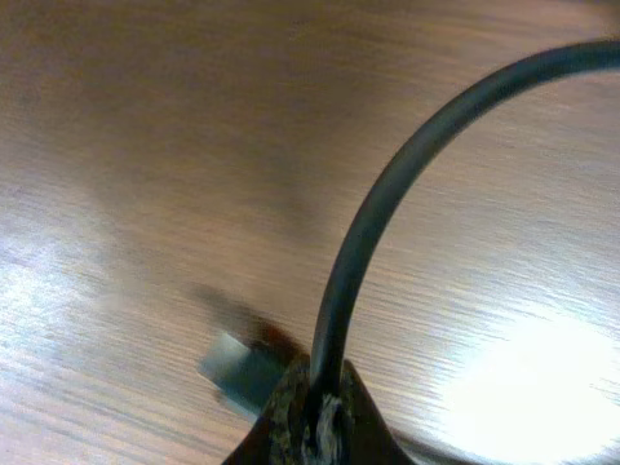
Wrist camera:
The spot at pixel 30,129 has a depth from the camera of 5.3 in.
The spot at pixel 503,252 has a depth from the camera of 4.3 in.
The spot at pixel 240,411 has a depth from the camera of 5.8 in.
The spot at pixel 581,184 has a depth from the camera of 3.9 in.
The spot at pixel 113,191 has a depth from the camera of 5.2 in.
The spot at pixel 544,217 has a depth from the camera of 4.1 in.
